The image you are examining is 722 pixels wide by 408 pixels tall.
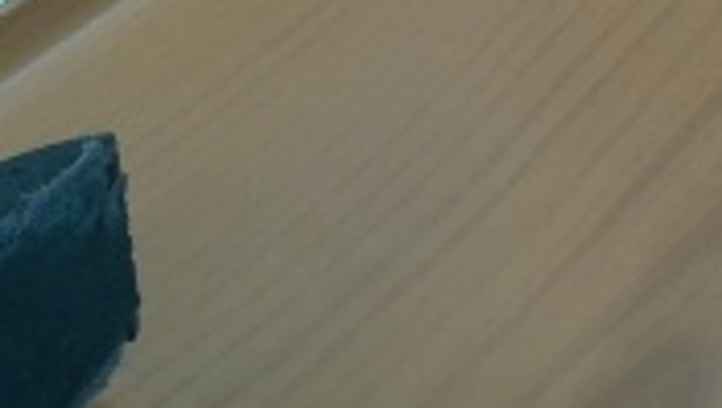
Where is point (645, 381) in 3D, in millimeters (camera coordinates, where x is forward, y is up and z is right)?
(149, -30, 48)

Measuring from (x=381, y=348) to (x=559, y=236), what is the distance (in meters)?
0.039

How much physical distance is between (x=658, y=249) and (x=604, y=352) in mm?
24

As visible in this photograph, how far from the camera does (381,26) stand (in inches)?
7.63

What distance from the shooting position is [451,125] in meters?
0.179

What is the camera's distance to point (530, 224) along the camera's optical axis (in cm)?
16.7

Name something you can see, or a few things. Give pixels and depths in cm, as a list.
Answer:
- tray [686,26]: 19.4 cm

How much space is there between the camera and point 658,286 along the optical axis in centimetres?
15.9

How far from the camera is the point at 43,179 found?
7.9 centimetres

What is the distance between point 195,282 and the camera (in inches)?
6.33

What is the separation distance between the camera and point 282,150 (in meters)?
0.176

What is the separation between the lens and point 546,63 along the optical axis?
18.8cm

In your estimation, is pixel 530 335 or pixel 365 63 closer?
pixel 530 335

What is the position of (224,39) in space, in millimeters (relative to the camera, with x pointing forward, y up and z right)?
(192, 35, -28)

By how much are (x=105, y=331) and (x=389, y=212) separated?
87 millimetres

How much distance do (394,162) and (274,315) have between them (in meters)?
0.038

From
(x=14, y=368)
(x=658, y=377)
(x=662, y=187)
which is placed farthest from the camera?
(x=662, y=187)

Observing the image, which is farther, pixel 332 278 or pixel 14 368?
pixel 332 278
